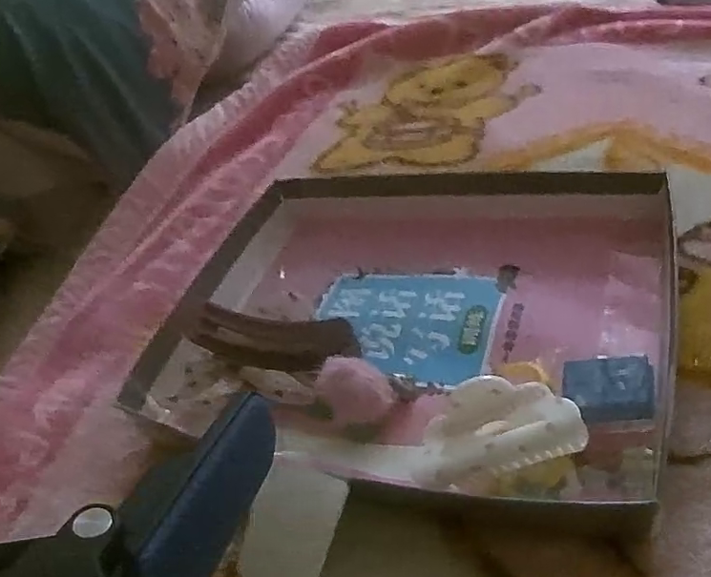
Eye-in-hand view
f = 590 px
<question>Quick check: how far is point <116, 224> from point <350, 335>? Give it in millimetres. A rough figure will do.</question>
<answer>346 millimeters</answer>
<question>Out of point <487, 199> and point <350, 335>, which is closer in?</question>
<answer>point <350, 335></answer>
<question>How much distance separates the camera from point <56, 482>? Give it in millimetres. A rough figure will do.</question>
<answer>356 millimeters</answer>
<question>Which is nearest the camera out of point <612, 404> and point <510, 330>?</question>
<answer>point <612, 404></answer>
<question>Distance of point <116, 224> from the lens? Give it in millimetres. A rough figure will do.</question>
<answer>559 millimeters</answer>
<question>Report the depth value at point <469, 516>. Give it in millimetres. A rough figure will do.</question>
<answer>245 millimeters</answer>
<question>Point <510, 330> is how far from point <487, 199>? Give it in millimetres. A rough figure will do.</question>
<answer>112 millimeters</answer>
<question>Tell me the distance between point <469, 516> and point <56, 482>. Give it in millimetres. A rough figure will do.</question>
<answer>285 millimeters</answer>
